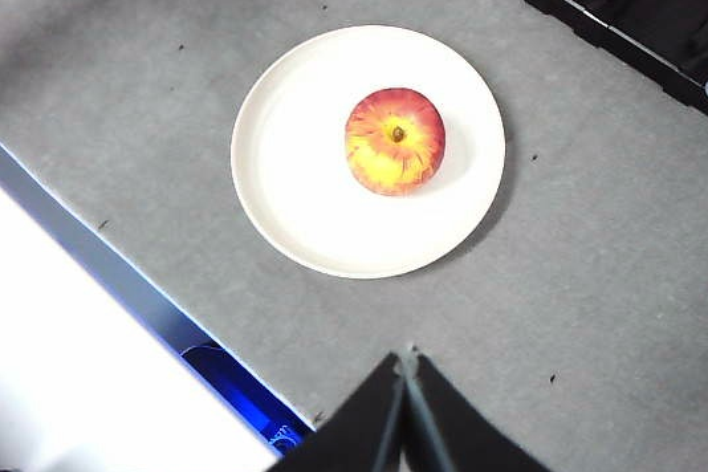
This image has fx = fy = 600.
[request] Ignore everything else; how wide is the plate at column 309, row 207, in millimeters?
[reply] About 205 mm across.
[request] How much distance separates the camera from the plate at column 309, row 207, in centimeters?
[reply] Its depth is about 44.7 cm.
